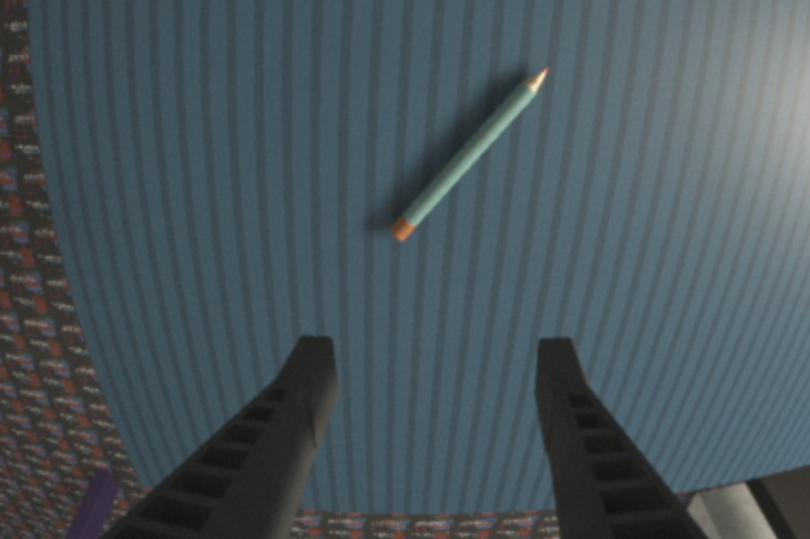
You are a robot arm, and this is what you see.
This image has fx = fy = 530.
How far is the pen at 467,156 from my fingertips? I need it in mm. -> Approximately 93 mm.
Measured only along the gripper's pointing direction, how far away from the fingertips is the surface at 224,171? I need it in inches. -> Approximately 3.0 in.
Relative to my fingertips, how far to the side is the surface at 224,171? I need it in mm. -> Left: 94 mm.
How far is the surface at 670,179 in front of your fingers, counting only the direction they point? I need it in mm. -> Approximately 100 mm.
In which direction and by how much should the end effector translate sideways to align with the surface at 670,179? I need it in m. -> Right: 0.102 m.
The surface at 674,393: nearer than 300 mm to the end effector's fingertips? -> Yes.
